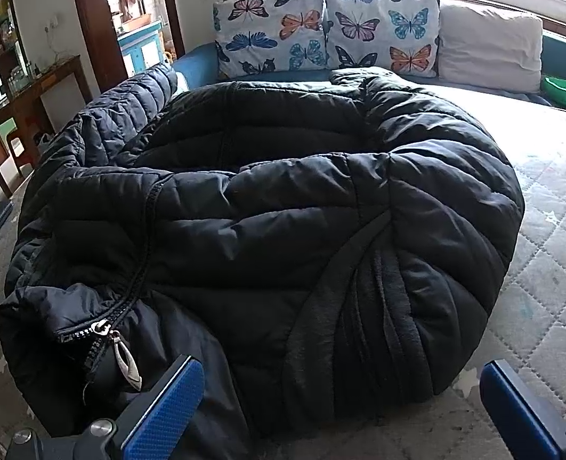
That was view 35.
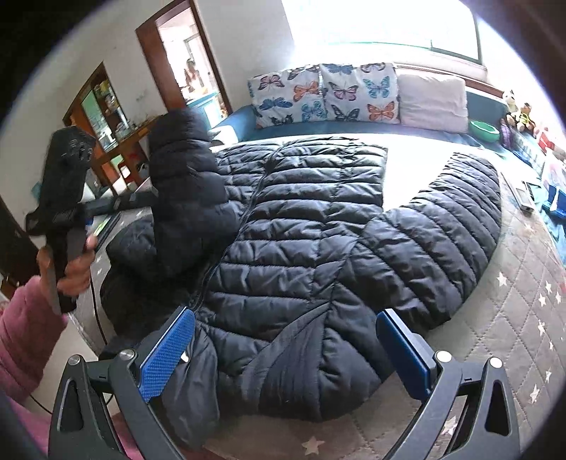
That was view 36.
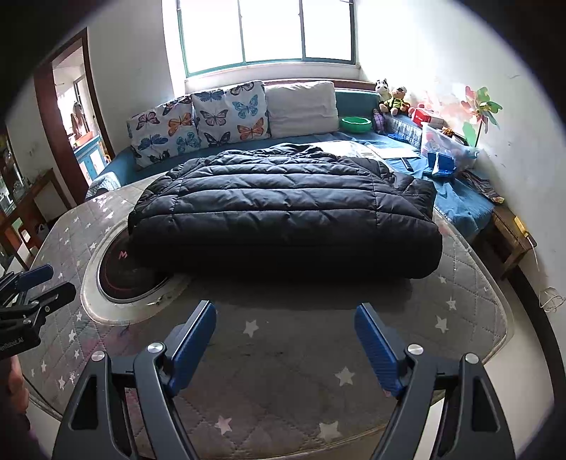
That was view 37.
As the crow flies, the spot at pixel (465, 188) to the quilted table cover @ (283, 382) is 62.4 in.
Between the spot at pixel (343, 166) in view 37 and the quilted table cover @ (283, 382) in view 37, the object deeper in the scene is the spot at pixel (343, 166) in view 37.
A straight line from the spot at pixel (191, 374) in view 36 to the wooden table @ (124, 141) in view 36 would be 108.9 in long.
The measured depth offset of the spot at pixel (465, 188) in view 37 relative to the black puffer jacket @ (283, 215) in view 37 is 31.6 in.
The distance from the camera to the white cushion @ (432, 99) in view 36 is 46.0 in.
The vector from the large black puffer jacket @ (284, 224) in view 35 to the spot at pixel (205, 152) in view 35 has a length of 7.9 in.
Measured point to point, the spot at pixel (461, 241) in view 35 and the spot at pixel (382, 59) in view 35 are 70.9 in apart.
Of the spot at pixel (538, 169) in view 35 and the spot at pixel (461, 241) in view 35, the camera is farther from the spot at pixel (538, 169) in view 35.
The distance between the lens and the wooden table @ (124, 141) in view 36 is 71.0 in.
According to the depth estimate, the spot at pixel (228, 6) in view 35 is 65.2 in from the camera.
